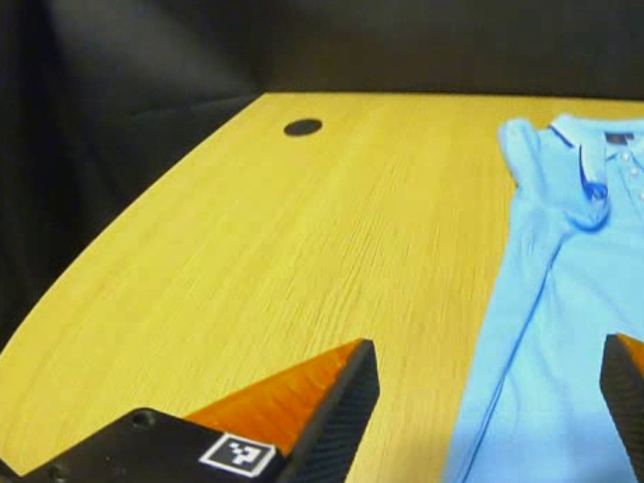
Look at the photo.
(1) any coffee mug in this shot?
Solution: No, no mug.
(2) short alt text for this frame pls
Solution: Light blue collared shirt on a wooden table
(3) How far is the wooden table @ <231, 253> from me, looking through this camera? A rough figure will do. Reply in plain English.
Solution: That's 41 cm.
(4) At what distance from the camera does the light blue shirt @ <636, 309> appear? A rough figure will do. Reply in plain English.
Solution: Somewhere near 26 cm.
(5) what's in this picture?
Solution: A light blue collared shirt lies on a wood-grain table with a dark backdrop behind it, and black and orange gripper fingers show at the bottom and right edges.
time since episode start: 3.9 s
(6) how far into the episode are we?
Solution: We're 3.9 s into the episode.
